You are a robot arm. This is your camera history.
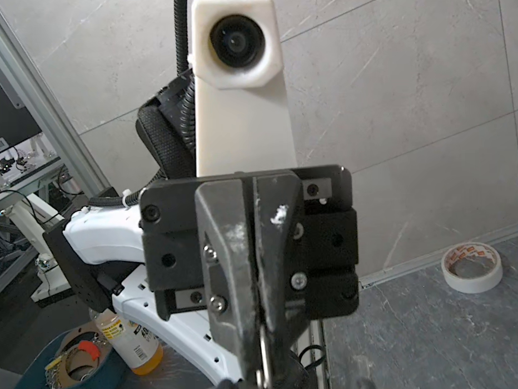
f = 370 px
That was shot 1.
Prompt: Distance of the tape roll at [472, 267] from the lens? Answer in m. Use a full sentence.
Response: From the viewpoint of this photo, the tape roll at [472, 267] is 0.606 meters away.

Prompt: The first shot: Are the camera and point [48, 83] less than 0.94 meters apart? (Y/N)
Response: Y

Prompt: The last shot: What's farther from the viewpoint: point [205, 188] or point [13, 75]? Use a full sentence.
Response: Of the two, point [205, 188] and point [13, 75], the farther is point [13, 75].

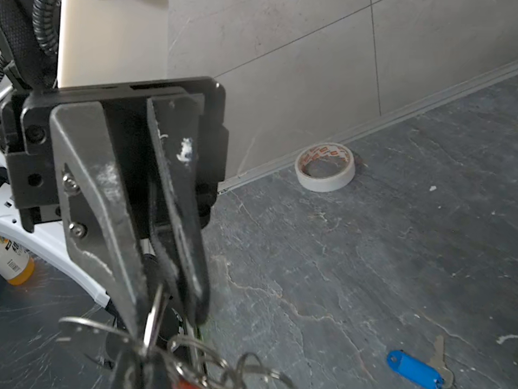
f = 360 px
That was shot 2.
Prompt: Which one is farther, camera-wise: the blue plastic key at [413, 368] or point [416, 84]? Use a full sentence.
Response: Of the blue plastic key at [413, 368] and point [416, 84], the one sitting further away is point [416, 84].

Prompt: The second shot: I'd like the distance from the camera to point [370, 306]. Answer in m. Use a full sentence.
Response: Measured from the camera, point [370, 306] is 0.531 meters away.

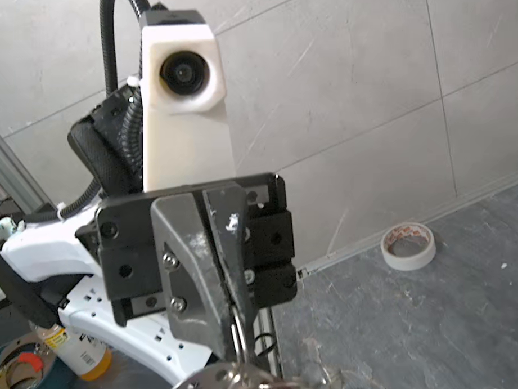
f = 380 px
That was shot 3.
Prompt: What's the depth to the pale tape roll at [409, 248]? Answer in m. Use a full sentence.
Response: The pale tape roll at [409, 248] lies at roughly 0.669 meters from the camera.

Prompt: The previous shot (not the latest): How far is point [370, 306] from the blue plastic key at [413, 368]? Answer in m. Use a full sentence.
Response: The direct distance between point [370, 306] and the blue plastic key at [413, 368] works out to 0.075 meters.

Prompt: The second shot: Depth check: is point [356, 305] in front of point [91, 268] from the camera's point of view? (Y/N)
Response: N

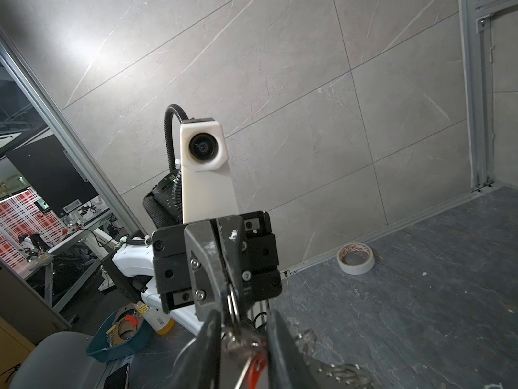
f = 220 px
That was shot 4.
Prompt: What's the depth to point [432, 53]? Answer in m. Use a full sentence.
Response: The estimated depth of point [432, 53] from the camera is 0.593 meters.

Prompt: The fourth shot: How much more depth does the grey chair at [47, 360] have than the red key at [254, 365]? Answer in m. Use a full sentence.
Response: The depth gap between the red key at [254, 365] and the farther grey chair at [47, 360] is 0.701 meters.

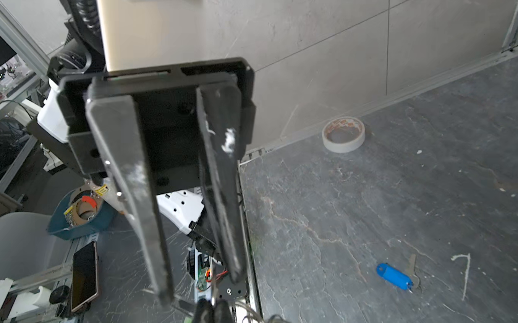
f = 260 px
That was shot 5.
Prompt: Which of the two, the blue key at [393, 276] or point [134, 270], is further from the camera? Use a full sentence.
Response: Depth comparison of the blue key at [393, 276] and point [134, 270]: the farther is point [134, 270].

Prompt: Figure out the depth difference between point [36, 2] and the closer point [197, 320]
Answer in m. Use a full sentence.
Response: The additional distance from the camera to point [36, 2], beyond point [197, 320], is 0.375 meters.

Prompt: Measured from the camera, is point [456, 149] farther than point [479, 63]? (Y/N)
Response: N

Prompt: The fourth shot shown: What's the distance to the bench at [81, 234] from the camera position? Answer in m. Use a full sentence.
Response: The depth at the bench at [81, 234] is 0.790 meters.

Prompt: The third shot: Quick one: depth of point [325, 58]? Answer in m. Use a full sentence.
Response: Point [325, 58] sits 0.642 meters from the camera.

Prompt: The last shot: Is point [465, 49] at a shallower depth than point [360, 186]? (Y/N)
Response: N

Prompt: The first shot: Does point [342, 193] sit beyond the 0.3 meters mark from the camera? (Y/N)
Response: N

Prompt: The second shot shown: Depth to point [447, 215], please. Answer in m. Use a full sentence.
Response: The estimated depth of point [447, 215] from the camera is 0.598 meters.

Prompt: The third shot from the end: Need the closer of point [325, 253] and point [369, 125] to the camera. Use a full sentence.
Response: Between point [325, 253] and point [369, 125], the lens is nearest to point [369, 125].

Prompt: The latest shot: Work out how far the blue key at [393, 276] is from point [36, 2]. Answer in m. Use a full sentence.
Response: The blue key at [393, 276] and point [36, 2] sit about 0.810 meters from each other.

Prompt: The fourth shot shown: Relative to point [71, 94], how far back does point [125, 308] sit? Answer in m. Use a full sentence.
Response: Measured from the camera, point [125, 308] sits behind point [71, 94] by 0.257 meters.

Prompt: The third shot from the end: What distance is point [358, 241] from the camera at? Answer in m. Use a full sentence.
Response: The depth of point [358, 241] is 0.814 meters.

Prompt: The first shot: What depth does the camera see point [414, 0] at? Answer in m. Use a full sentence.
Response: The z-distance from the camera to point [414, 0] is 0.559 meters.

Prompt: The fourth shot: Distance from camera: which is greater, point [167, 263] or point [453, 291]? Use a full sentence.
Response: Between point [167, 263] and point [453, 291], the object deeper in the scene is point [453, 291].

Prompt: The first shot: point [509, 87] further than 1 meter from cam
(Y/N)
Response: N

